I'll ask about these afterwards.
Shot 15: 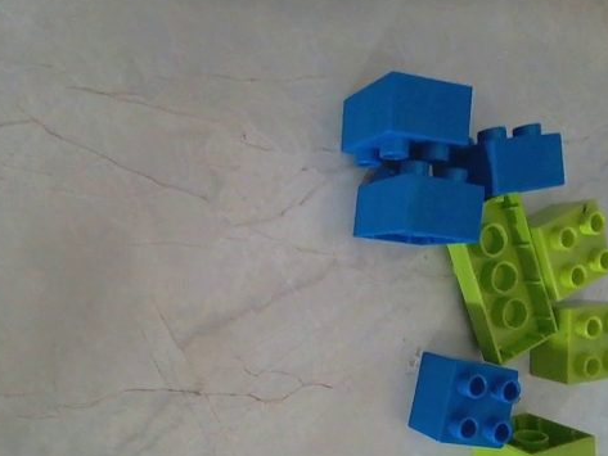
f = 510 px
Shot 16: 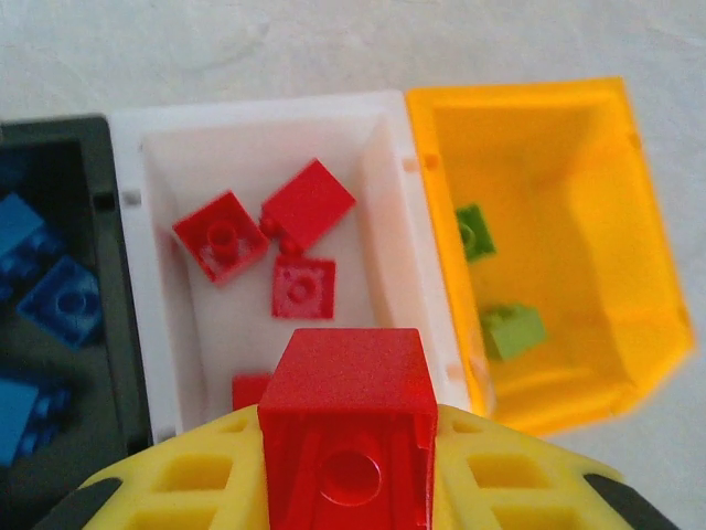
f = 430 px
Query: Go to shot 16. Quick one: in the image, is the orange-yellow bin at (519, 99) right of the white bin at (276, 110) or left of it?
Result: Right
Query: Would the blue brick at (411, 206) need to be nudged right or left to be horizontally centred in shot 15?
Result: Left
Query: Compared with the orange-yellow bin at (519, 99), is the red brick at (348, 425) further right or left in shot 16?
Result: Left
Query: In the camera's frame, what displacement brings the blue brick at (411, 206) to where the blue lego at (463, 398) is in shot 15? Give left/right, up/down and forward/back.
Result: Right 28 mm, down 67 mm, forward 25 mm
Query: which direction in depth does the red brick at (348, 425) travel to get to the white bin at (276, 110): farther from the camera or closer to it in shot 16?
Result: Farther
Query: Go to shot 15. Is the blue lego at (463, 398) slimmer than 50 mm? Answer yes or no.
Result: Yes
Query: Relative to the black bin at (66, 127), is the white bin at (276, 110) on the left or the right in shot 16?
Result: Right
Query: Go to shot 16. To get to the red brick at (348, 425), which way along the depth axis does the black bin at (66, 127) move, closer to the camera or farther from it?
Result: Closer
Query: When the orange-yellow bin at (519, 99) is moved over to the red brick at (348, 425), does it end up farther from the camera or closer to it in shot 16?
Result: Closer
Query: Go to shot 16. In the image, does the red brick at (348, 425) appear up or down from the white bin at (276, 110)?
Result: Down
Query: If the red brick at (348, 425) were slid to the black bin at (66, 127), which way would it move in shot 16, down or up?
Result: Up
